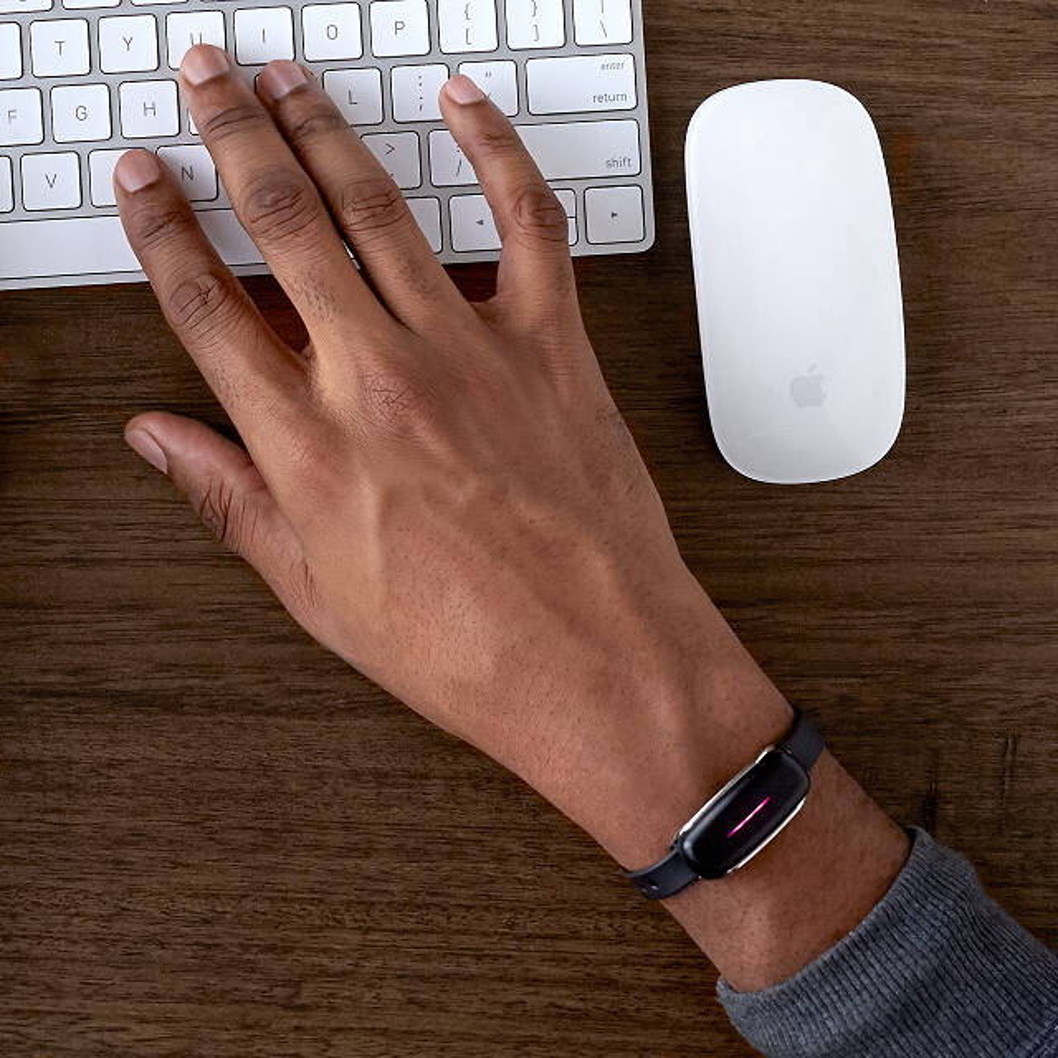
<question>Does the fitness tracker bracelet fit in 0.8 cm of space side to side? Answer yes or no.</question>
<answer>no</answer>
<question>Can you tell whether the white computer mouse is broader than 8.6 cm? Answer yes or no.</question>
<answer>no</answer>
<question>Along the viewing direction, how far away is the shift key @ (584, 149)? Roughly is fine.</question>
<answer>Estimated at 48 cm.</answer>
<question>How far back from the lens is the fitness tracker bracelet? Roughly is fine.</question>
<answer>44 cm or so.</answer>
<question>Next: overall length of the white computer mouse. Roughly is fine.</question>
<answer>About 11 cm.</answer>
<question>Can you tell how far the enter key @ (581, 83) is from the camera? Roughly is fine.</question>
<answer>Somewhere near 47 cm.</answer>
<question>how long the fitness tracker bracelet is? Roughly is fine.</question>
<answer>About 6 cm, I think.</answer>
